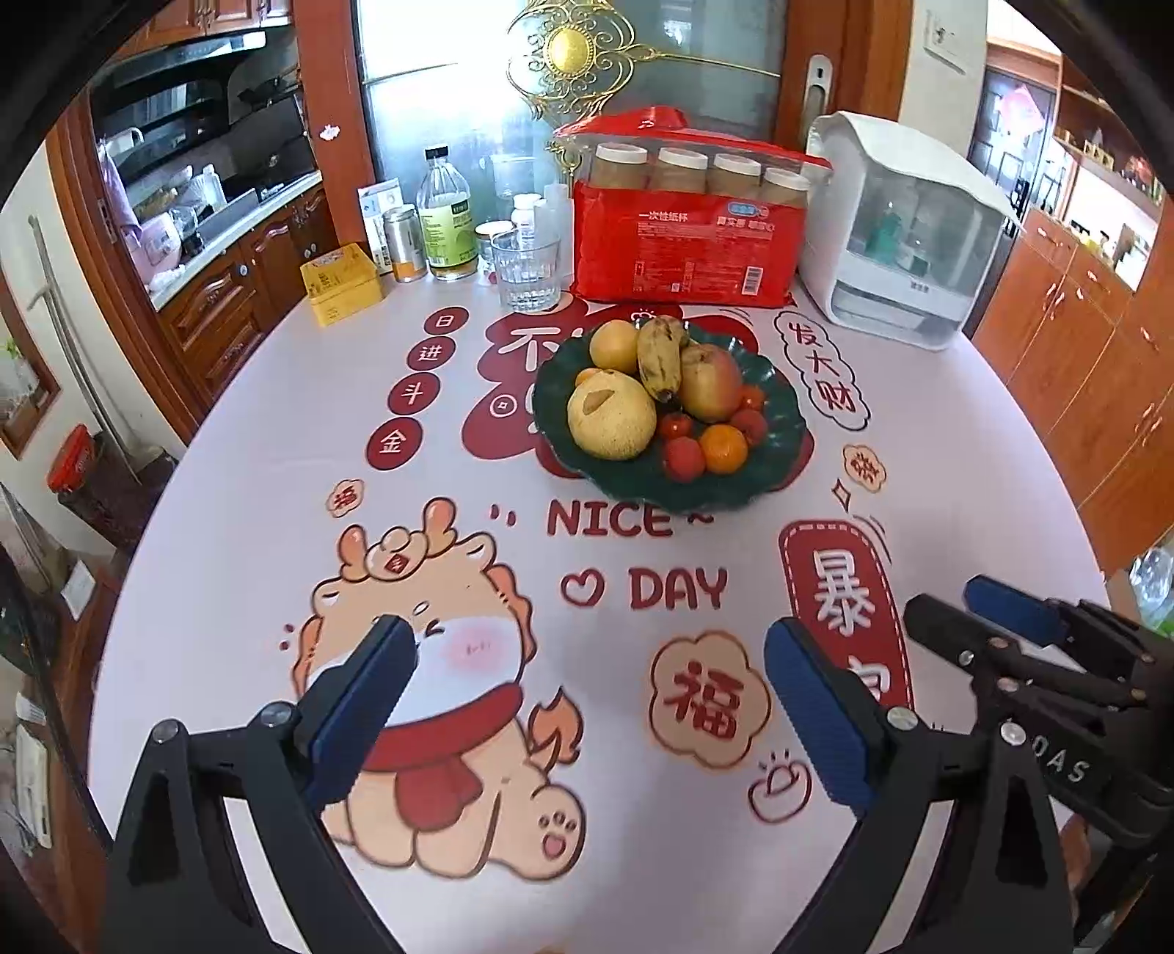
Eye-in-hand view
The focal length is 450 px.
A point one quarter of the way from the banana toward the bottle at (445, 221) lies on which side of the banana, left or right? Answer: left
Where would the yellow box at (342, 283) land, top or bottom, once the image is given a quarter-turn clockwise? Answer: top
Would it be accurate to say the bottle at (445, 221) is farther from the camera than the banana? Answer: yes
